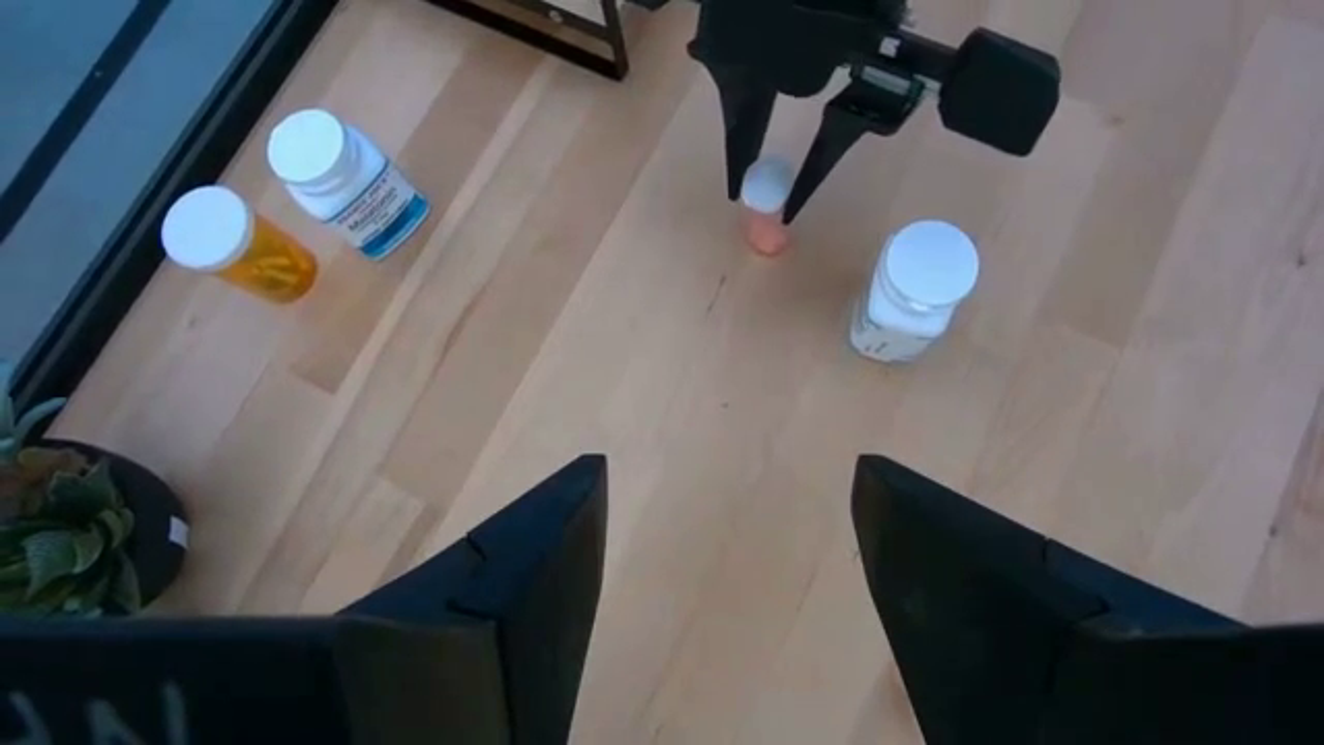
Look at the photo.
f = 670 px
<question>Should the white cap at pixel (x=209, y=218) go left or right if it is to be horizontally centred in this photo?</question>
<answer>right</answer>
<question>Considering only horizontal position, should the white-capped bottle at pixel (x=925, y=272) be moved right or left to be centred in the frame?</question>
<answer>left</answer>
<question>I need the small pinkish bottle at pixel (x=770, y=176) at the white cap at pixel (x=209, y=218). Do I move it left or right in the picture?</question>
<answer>left</answer>
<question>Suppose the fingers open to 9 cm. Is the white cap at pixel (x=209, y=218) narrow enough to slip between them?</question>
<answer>yep</answer>
